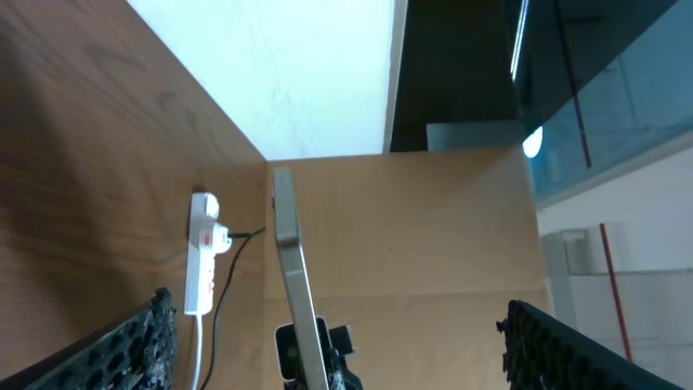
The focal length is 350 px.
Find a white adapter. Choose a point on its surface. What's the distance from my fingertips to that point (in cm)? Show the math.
Where the fingertips would meet: pixel (345, 320), depth ≈ 9.5 cm
White adapter: pixel (208, 233), depth ≈ 59.7 cm
Forward = object depth − fingertip depth = 59.7 − 9.5 = 50.2 cm
Right of the fingertips ≈ -23.8 cm
Down from the fingertips ≈ 3.1 cm
Total distance = √(forward² + right² + down²) = √(50.2² + (-23.8)² + 3.1²) = 55.6 cm
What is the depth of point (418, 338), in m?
0.905
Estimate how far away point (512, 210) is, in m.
0.957
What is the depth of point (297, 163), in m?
1.069
